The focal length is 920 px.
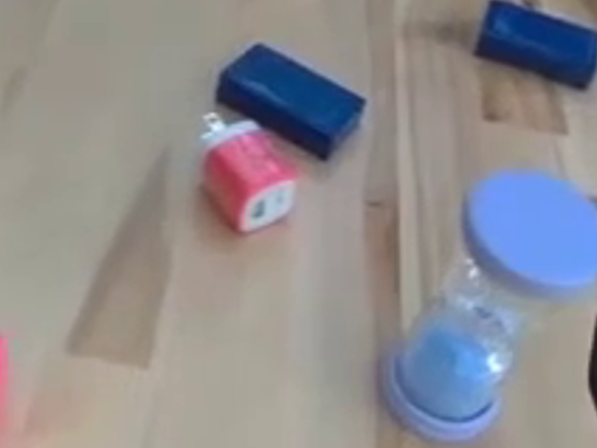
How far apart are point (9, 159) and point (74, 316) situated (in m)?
0.086

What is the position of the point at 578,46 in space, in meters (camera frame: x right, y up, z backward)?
(0.147, 0.094, -0.491)

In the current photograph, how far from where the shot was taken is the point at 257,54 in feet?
1.422

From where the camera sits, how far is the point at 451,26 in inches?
20.04

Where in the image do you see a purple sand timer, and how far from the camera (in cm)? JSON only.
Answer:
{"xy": [497, 333], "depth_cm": 30.4}

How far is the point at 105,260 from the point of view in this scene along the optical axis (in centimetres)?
35.9

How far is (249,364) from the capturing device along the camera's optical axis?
13.50 inches

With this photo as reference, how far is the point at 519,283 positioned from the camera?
0.269m

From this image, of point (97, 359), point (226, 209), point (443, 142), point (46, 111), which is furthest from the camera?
point (443, 142)

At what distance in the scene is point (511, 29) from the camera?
0.489 m

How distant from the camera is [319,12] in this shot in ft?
1.620

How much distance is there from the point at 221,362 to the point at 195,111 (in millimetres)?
135

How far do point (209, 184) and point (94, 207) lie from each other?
0.162 feet

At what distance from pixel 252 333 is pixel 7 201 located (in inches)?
4.57

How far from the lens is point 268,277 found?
14.61 inches

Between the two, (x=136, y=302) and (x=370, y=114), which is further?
(x=370, y=114)

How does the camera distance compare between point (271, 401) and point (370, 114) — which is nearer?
point (271, 401)

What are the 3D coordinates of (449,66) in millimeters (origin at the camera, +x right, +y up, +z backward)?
(78, 83, -484)
